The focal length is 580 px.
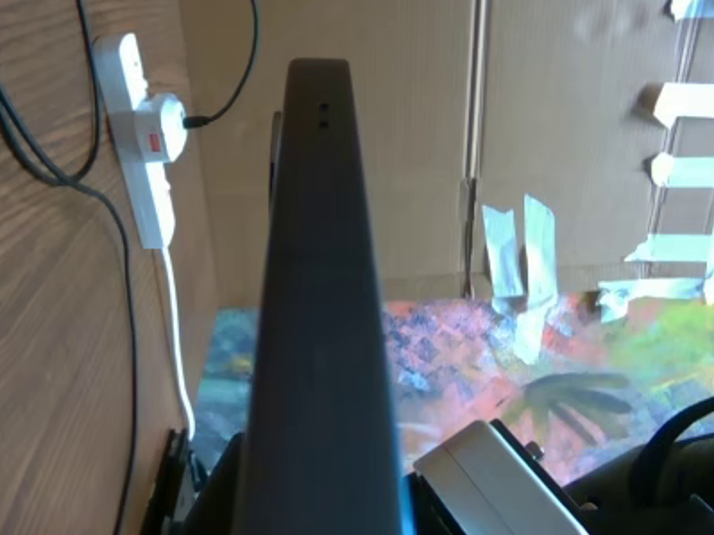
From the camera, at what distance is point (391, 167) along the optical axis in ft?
3.185

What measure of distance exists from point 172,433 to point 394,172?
0.551m

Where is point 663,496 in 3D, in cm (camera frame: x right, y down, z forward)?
(10.9, 8.3, 22.7)

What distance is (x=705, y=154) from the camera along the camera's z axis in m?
1.049

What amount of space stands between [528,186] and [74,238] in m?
0.805

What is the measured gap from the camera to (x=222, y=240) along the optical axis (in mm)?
989

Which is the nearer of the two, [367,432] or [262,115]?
[367,432]

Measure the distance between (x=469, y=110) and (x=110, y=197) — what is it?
2.102 ft

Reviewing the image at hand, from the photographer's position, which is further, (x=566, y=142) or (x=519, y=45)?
(x=566, y=142)

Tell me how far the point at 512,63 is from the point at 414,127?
17.4cm

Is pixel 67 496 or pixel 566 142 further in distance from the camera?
pixel 566 142

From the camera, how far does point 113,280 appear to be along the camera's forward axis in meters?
0.477

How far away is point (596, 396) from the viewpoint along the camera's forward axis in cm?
126.7

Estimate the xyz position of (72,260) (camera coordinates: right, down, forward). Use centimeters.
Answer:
(-20.4, -0.5, 39.3)

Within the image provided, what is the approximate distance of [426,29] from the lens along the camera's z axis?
0.884 m

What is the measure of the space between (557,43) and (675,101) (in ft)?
0.740

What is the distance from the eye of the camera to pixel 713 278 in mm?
1172

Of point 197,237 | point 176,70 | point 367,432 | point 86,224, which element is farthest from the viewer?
point 197,237

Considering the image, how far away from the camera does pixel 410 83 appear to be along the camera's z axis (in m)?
0.916

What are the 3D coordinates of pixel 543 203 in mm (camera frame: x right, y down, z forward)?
(312, -111, 1044)

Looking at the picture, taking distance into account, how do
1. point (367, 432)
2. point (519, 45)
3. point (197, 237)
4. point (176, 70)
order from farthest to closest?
point (519, 45)
point (197, 237)
point (176, 70)
point (367, 432)

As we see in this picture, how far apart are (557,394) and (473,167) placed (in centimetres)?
54.0

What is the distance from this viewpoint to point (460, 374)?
47.11 inches
